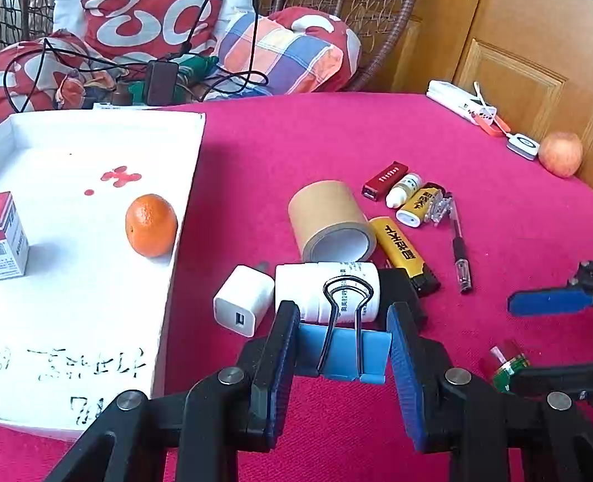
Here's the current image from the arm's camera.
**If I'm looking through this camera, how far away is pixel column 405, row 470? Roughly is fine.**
14 centimetres.

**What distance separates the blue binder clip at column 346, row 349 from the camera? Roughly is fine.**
11 centimetres or so.

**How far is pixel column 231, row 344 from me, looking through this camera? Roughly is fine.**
I'd say 19 centimetres.

